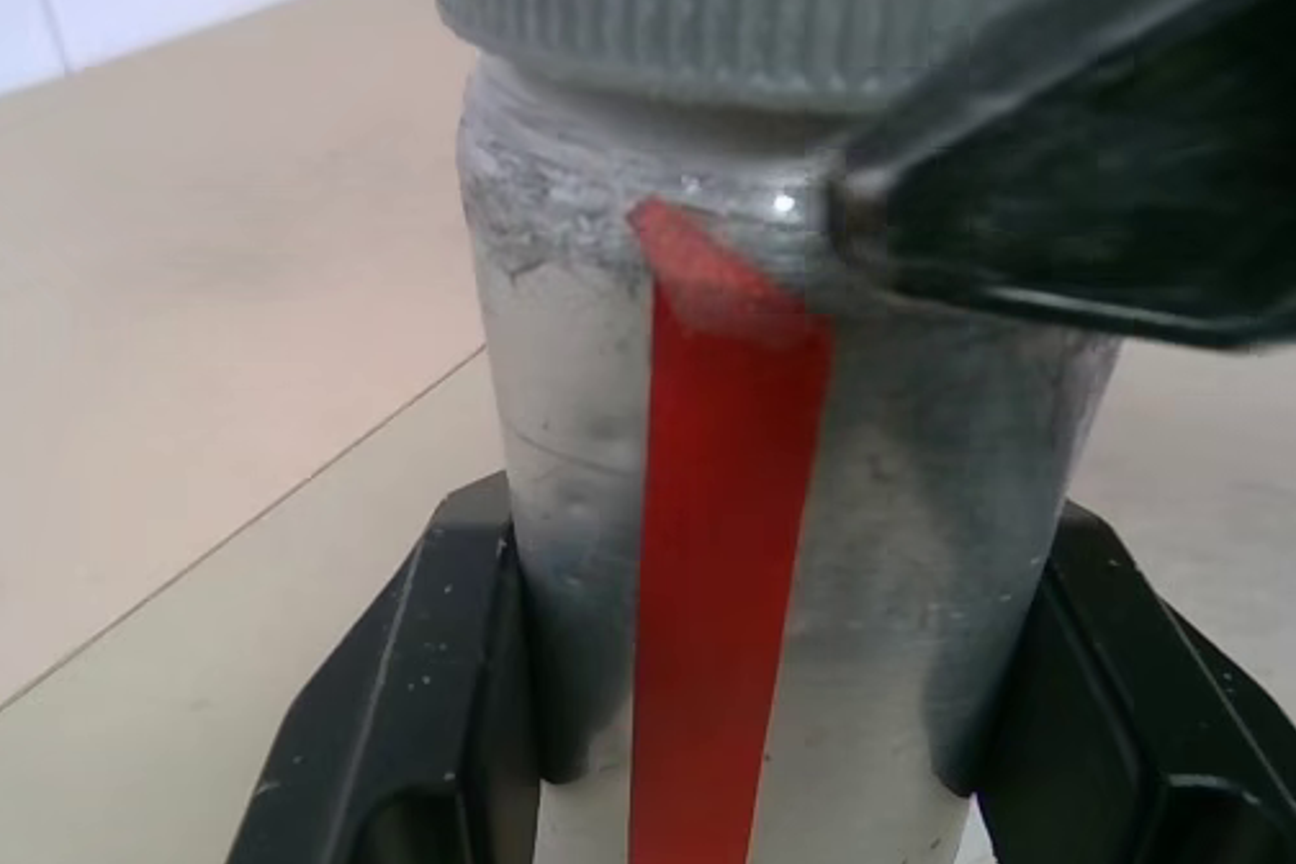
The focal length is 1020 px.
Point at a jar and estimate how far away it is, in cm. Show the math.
Position in the image: (770, 590)
Edge pixels: (505, 434), (1083, 434)
Size in pixels = 1083 - 505 = 578 px
True size ≈ 3.7 cm
Depth = focal length × true size / size in pixels = 1020 × 3.7 / 578 = 6.5 cm
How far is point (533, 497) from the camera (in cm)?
6.8
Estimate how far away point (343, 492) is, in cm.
26.9
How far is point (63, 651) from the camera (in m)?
0.227
